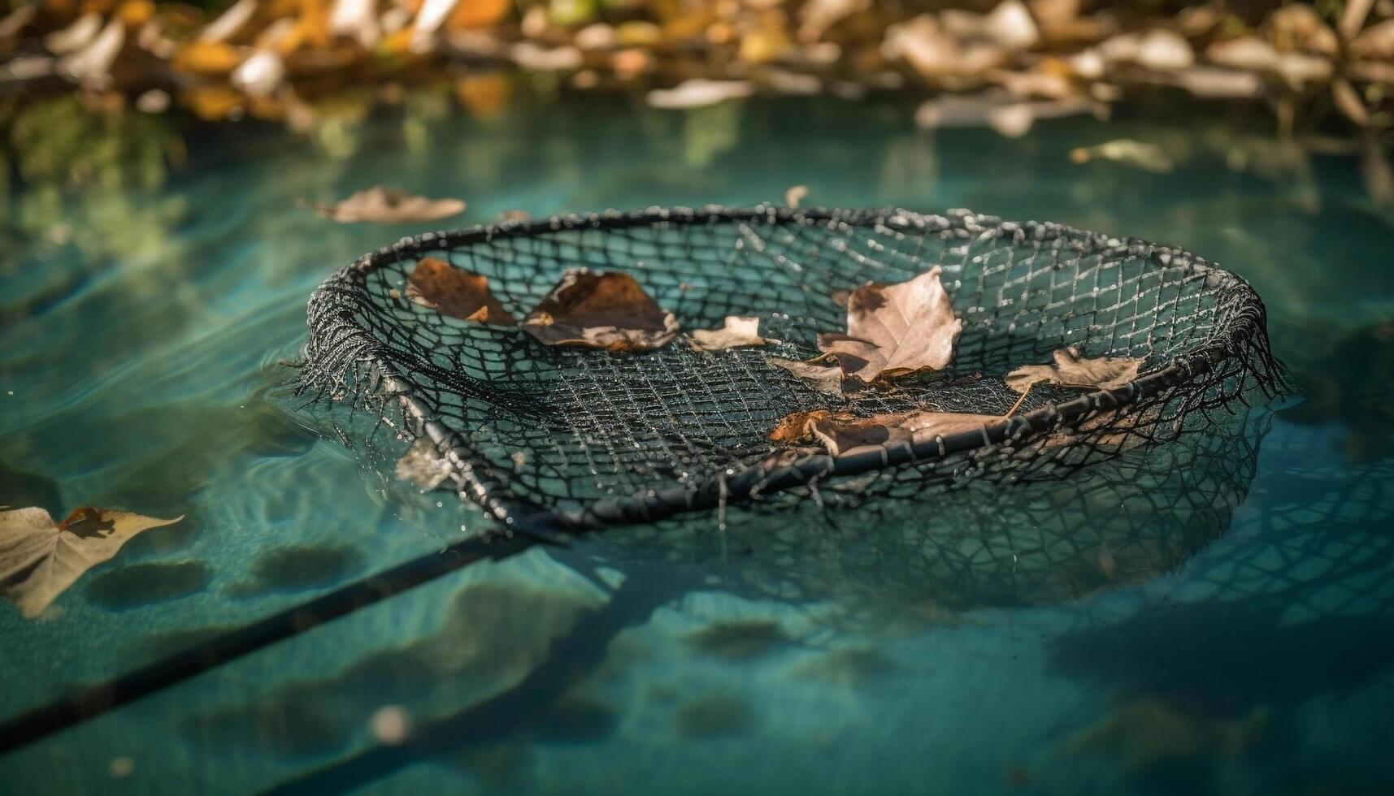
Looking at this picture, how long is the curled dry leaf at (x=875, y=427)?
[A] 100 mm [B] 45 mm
A
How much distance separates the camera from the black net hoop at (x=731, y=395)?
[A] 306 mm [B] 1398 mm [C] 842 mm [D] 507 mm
C
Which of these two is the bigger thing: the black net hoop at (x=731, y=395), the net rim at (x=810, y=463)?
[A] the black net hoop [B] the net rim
A
